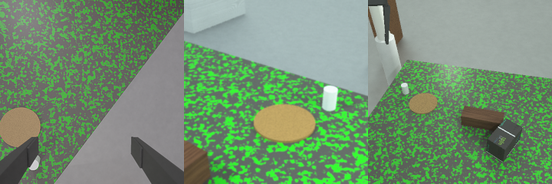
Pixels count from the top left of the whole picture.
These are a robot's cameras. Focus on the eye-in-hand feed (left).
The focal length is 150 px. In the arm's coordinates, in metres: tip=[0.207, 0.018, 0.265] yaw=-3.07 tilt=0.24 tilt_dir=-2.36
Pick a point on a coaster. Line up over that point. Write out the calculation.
Coaster: at (19, 126)
Spot straight below the gripper: (65, 118)
Offset right in the picture ~ -0.116 m
Offset up in the picture ~ -0.019 m
Picture right, in the arm's axes = (cos(yaw), sin(yaw)) = (cos(-3.07), sin(-3.07)) = (-0.997, -0.072)
Picture up, in the arm's axes = (-sin(yaw), cos(yaw)) = (0.072, -0.997)
Move = offset right * picture right + offset up * picture up = -0.116 * (-0.997, -0.072) + (-0.019) * (0.072, -0.997) = (0.114, 0.027) m
New position = tip + move = (0.207, 0.018) + (0.114, 0.027) = (0.321, 0.045) m
Length of the move = sqrt(0.114**2 + 0.027**2) = 0.117 m
Lined up before the move (within 0.02 m)? 0.117 >= 0.02, so no
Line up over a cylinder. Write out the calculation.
Cylinder: at (35, 163)
Spot straight below the gripper: (65, 118)
Offset right in the picture ~ -0.070 m
Offset up in the picture ~ -0.102 m
Picture right, in the arm's axes = (cos(yaw), sin(yaw)) = (cos(-3.07), sin(-3.07)) = (-0.997, -0.072)
Picture up, in the arm's axes = (-sin(yaw), cos(yaw)) = (0.072, -0.997)
Move = offset right * picture right + offset up * picture up = -0.070 * (-0.997, -0.072) + (-0.102) * (0.072, -0.997) = (0.062, 0.107) m
New position = tip + move = (0.207, 0.018) + (0.062, 0.107) = (0.269, 0.125) m
Length of the move = sqrt(0.062**2 + 0.107**2) = 0.124 m
Lined up before the move (within 0.02 m)? 0.124 >= 0.02, so no
